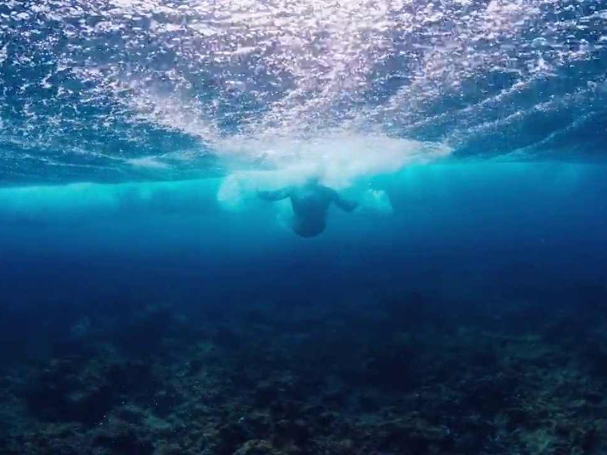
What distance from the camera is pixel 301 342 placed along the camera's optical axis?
47.8 feet

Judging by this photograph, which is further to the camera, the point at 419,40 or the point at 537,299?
the point at 537,299

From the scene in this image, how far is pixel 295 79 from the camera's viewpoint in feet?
29.8

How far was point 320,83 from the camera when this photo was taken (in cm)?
941

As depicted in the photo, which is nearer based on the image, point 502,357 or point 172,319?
point 502,357

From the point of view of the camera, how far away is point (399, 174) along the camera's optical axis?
127 feet

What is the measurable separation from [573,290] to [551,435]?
17.8 m

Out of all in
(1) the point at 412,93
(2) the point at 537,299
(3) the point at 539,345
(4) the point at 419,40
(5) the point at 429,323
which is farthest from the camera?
(2) the point at 537,299

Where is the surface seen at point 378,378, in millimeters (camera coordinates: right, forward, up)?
(1699, 10961, -3407)

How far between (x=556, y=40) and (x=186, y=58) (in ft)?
19.1

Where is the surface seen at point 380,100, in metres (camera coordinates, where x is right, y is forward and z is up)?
(1.76, 10.97, 2.88)

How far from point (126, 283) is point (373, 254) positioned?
86.2 ft

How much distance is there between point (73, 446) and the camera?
827 cm

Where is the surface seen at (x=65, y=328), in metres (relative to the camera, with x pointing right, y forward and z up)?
(-9.06, 18.94, -3.87)

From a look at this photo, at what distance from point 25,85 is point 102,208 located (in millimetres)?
48327

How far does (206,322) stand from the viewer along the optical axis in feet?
56.5

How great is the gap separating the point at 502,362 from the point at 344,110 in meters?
7.18

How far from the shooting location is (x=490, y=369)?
10944 millimetres

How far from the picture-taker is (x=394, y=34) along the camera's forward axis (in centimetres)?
704

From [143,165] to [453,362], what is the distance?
14586 millimetres

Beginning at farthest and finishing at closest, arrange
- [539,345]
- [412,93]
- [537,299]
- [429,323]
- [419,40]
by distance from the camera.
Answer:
[537,299]
[429,323]
[539,345]
[412,93]
[419,40]

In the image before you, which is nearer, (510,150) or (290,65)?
(290,65)

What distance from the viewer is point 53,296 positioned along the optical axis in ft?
93.0
